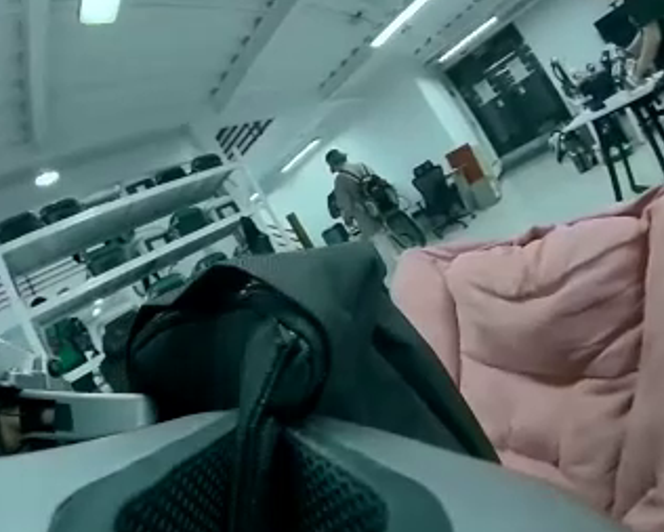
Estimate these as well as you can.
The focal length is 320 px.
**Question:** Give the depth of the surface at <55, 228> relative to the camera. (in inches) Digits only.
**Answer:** 60

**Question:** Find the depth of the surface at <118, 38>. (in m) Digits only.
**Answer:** 1.63

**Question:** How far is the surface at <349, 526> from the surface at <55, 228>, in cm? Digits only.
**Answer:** 228

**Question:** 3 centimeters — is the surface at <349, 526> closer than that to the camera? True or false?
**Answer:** False.

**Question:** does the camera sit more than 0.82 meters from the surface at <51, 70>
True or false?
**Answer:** True.

